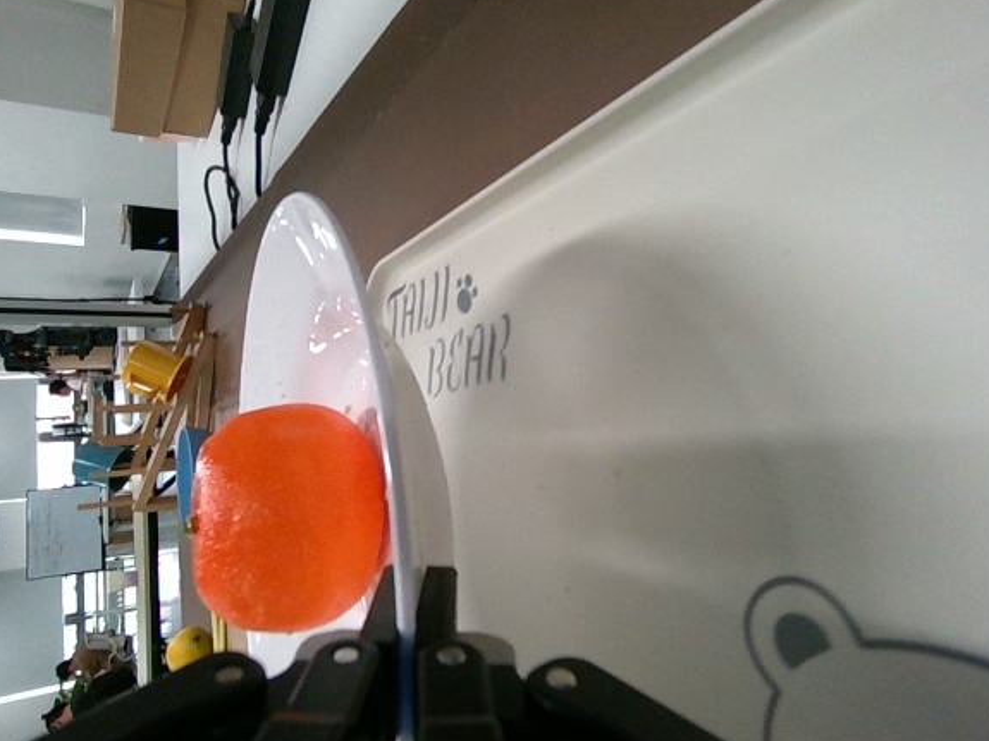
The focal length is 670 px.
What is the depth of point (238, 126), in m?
0.864
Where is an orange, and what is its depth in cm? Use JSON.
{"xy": [291, 509], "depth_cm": 17.2}
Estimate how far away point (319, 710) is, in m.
0.100
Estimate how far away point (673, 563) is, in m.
0.218
